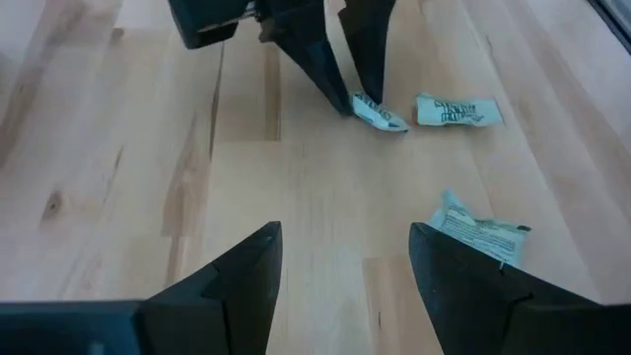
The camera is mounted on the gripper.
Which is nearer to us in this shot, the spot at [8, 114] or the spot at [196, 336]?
the spot at [196, 336]
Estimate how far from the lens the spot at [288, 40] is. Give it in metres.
approx. 0.190m
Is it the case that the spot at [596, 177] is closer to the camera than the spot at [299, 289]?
nope
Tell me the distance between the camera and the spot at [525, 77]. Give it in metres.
approx. 0.260m
